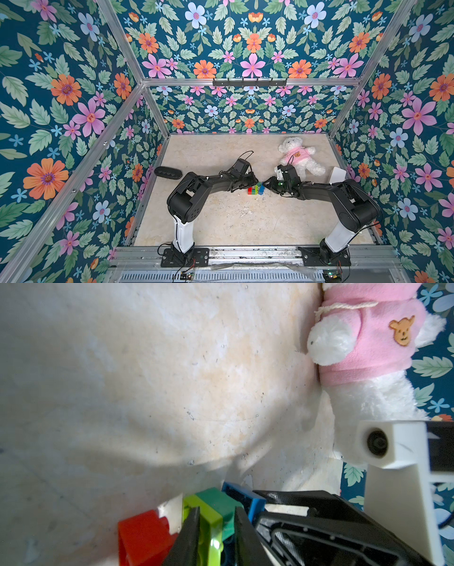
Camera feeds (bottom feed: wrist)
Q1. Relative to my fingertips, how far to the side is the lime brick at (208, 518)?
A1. Left by 0.6 centimetres.

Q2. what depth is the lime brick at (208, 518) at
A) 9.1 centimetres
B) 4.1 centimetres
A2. A) 9.1 centimetres

